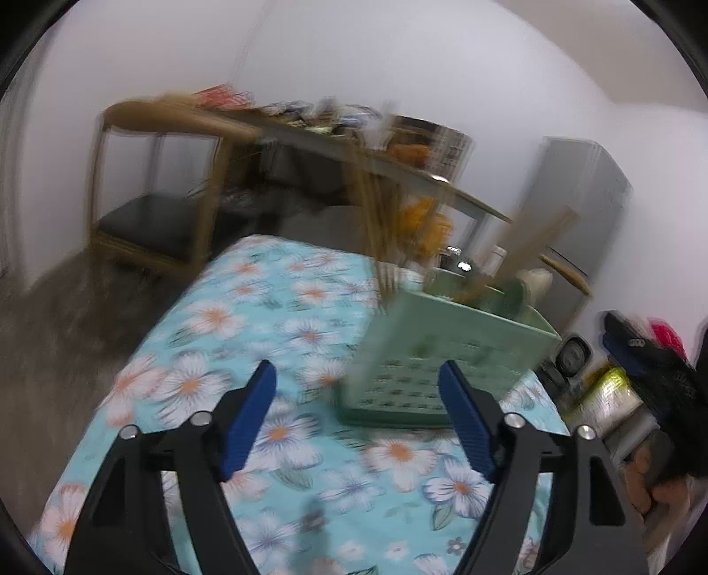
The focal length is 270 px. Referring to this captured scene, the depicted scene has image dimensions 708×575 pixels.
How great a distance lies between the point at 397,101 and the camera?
1.557 meters

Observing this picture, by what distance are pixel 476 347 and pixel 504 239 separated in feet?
7.169

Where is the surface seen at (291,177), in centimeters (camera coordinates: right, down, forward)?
(-40.3, -78.1, 160.8)

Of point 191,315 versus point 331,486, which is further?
point 191,315

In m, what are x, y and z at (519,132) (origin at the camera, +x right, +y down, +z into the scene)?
(1.324, -1.332, 1.577)

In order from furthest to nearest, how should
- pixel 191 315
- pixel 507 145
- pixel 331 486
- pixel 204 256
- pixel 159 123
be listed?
1. pixel 507 145
2. pixel 204 256
3. pixel 159 123
4. pixel 191 315
5. pixel 331 486

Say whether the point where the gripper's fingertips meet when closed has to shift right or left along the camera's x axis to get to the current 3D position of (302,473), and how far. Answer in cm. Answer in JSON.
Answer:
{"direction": "left", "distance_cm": 3.7}

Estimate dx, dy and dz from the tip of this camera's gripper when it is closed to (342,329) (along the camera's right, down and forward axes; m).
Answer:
(-0.014, 0.003, 0.205)

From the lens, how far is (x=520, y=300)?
7.64 inches

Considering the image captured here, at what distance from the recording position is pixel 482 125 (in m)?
1.593

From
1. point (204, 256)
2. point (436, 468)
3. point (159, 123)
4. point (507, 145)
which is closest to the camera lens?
point (436, 468)

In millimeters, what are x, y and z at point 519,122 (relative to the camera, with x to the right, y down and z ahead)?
(1318, -1404, 1538)

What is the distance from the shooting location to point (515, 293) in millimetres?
197

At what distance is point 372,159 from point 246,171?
1.005m

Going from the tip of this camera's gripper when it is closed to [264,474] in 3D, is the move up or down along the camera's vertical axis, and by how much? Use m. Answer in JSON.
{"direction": "down", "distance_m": 0.087}

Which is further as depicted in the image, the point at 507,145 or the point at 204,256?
the point at 507,145

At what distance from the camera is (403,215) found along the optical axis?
5.820 ft

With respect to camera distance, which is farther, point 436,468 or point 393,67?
point 393,67

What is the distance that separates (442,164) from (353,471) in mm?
748

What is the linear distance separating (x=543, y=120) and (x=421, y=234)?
1727 mm

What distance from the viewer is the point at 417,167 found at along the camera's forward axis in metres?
0.821

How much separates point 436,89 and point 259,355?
6.963ft

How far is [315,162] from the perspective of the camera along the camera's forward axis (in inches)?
60.40

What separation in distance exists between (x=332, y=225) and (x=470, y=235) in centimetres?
68.5

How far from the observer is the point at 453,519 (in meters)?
0.157

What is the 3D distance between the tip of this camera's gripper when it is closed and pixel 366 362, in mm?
81

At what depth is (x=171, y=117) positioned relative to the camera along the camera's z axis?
0.291 m
